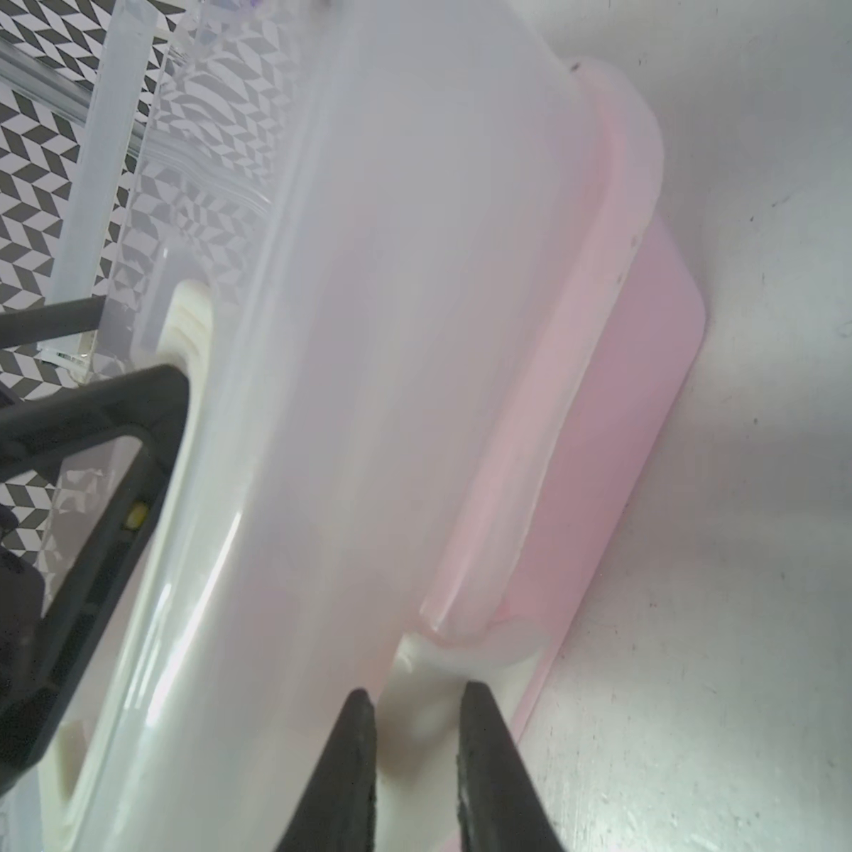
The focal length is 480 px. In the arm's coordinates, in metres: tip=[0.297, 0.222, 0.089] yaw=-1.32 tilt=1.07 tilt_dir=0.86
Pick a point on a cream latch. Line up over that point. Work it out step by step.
Cream latch: pixel (441, 669)
Where the gripper would land: (574, 677)
Offset right in the picture ≈ 0.016 m, ignoring height (the point only appears left of the landing spot because of the viewpoint)
Offset up in the picture ≈ 0.008 m
Picture right, in the arm's axes = (cos(yaw), sin(yaw)) = (cos(-1.32), sin(-1.32)) = (0.248, -0.969)
Picture up, in the arm's axes = (-sin(yaw), cos(yaw)) = (0.969, 0.248)
Move = offset right × picture right + offset up × picture up = 0.016 × (0.248, -0.969) + 0.008 × (0.969, 0.248) = (0.012, -0.014) m
New position = tip + move = (0.297, 0.222) + (0.012, -0.014) = (0.309, 0.208) m
Length of the move = √(0.012² + (-0.014)²) = 0.018 m
Lined up before the move (within 0.02 m)? 0.018 < 0.02, so yes
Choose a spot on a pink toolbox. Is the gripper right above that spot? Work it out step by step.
Pink toolbox: pixel (625, 456)
Where the gripper would land: (574, 677)
Offset right in the picture ≈ 0.028 m
Offset up in the picture ≈ 0.059 m
Picture right, in the arm's axes = (cos(yaw), sin(yaw)) = (cos(-1.32), sin(-1.32)) = (0.248, -0.969)
Picture up, in the arm's axes = (-sin(yaw), cos(yaw)) = (0.969, 0.248)
Move = offset right × picture right + offset up × picture up = 0.028 × (0.248, -0.969) + 0.059 × (0.969, 0.248) = (0.064, -0.013) m
New position = tip + move = (0.297, 0.222) + (0.064, -0.013) = (0.361, 0.209) m
Length of the move = √(0.064² + (-0.013)²) = 0.065 m
Lined up (within 0.02 m)? 0.065 ≥ 0.02, so no
